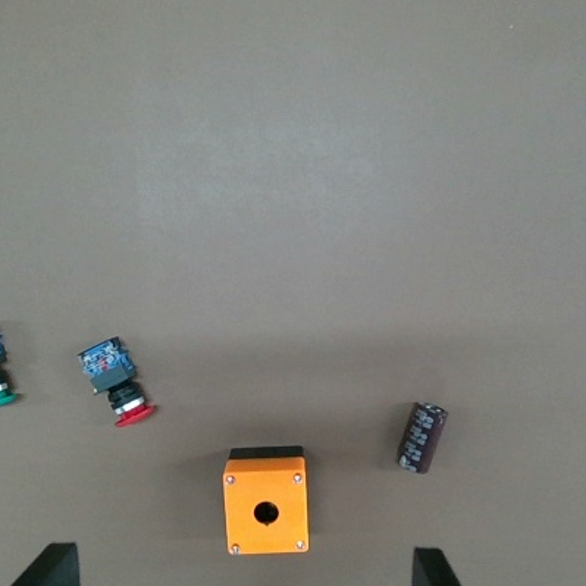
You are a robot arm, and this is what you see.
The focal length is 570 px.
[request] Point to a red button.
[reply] <121, 385>
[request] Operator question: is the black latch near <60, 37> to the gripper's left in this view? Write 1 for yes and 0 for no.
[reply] I can't find the black latch in this picture.
